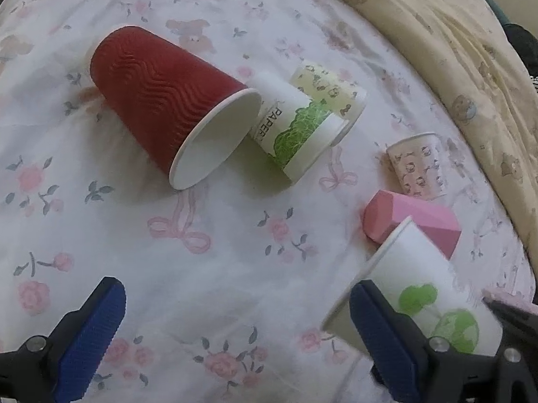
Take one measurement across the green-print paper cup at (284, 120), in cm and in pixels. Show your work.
Actual size ≈ 5.6 cm
Opposite edges: (262, 148), (305, 94)
Size in pixels = √((305 - 262)² + (148 - 94)²) = 69 px
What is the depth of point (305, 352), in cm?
21.0
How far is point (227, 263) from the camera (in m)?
0.218
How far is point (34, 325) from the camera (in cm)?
13.7
